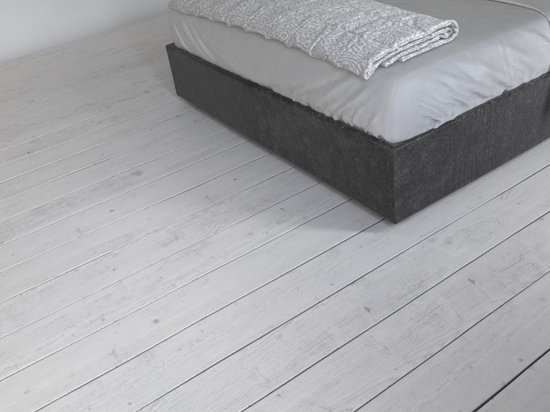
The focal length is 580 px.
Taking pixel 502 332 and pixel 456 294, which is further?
pixel 456 294

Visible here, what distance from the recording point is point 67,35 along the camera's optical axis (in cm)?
441

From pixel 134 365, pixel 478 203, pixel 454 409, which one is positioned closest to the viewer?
pixel 454 409

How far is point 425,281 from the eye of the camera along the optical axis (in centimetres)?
174

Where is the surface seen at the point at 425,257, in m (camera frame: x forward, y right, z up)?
(1.83, 0.47, -0.16)

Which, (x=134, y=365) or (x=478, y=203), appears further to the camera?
(x=478, y=203)

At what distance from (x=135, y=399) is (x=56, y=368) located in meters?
0.28

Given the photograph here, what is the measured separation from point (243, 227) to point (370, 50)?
75 cm

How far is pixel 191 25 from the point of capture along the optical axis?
262cm

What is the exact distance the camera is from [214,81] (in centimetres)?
263

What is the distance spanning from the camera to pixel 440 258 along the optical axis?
1814mm

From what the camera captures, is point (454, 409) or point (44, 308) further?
point (44, 308)

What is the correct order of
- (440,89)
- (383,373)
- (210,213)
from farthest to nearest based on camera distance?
1. (210,213)
2. (440,89)
3. (383,373)

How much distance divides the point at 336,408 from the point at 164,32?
348cm

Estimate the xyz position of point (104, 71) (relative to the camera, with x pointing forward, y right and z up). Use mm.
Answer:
(3699, -1091, 858)

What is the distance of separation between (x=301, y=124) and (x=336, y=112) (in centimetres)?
25

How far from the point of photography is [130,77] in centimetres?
354

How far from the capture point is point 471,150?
199cm

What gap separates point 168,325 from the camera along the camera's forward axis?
5.65ft

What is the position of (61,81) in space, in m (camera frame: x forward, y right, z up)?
(3.64, -1.34, 0.78)

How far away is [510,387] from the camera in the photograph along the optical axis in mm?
1403

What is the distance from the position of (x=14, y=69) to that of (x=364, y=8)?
9.43ft

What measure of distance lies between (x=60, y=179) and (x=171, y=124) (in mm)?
614
